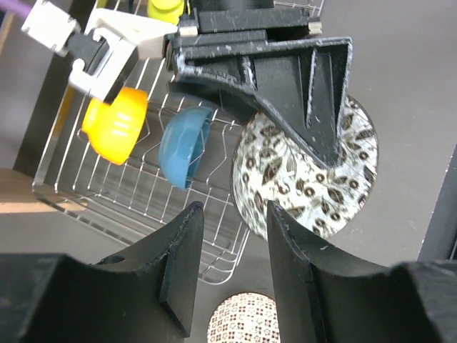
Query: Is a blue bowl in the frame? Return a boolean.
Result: true
